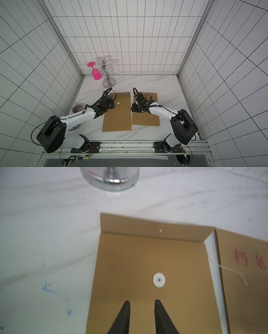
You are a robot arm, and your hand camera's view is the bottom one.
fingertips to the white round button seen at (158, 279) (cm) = 9.2
